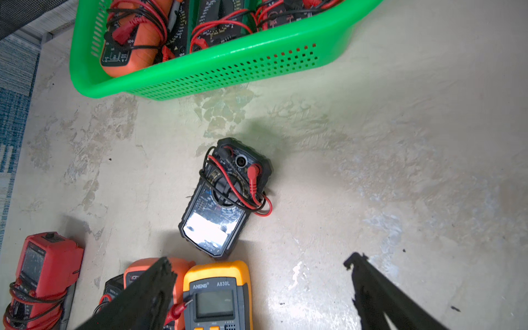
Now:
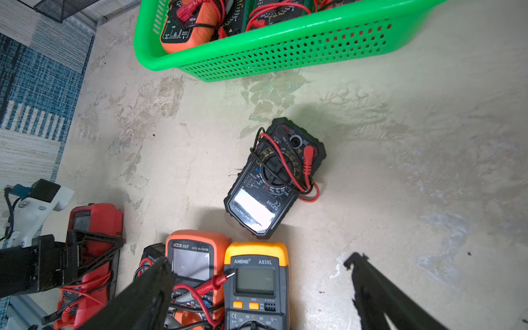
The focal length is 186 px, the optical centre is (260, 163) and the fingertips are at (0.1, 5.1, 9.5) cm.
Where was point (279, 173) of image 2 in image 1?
[228, 193]
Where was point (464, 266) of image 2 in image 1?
[401, 263]
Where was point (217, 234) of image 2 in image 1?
[175, 261]
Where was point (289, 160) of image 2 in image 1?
[237, 180]
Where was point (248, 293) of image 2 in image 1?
[208, 317]
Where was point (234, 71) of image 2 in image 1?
[183, 90]
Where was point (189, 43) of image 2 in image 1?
[130, 67]
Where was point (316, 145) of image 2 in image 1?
[260, 163]
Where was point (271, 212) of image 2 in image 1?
[225, 232]
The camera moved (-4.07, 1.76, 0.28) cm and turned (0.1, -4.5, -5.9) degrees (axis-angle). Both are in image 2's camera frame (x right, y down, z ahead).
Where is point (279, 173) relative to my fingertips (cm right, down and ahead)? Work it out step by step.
Same point in image 1: (228, 193)
Lens distortion: small
Without the rotation = (228, 193) rotated by (-0.1, 4.5, 5.9) degrees = (240, 190)
Parallax in x = 240 - 279 = -39 px
Pixels from centre = 240 - 260 = -20 px
Depth = (focal length * move right - pixels from centre * move ahead) / parallax = (186 * (-4.07) - (-20) * 0.28) / (-39) = (-757.02 - (-5.6)) / (-39) = -751.42 / (-39) = 19.3 cm
Right of the camera: about 1.9 cm
Down from the camera: about 0.9 cm
Offset = (right, down, depth) - fingertips = (1.9, 0.9, 19.3) - (0.1, 5.1, 9.5) = (1.8, -4.2, 9.8) cm
Between the fingers? no
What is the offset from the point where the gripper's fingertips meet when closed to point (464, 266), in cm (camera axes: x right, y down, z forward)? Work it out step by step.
Same point in image 1: (401, 263)
Lens distortion: small
Without the rotation = (401, 263) rotated by (-0.1, 4.5, 5.9) degrees = (414, 286)
Parallax in x = 414 - 464 = -50 px
Pixels from centre = 414 - 260 = 154 px
Depth = (focal length * move right - pixels from centre * move ahead) / parallax = (186 * (-4.07) - 154 * 0.28) / (-50) = (-757.02 - 43.12) / (-50) = -800.14 / (-50) = 16.0 cm
Right of the camera: about 17.6 cm
Down from the camera: about 8.4 cm
Offset = (right, down, depth) - fingertips = (17.6, 8.4, 16.0) - (0.1, 5.1, 9.5) = (17.5, 3.3, 6.5) cm
Between the fingers? no
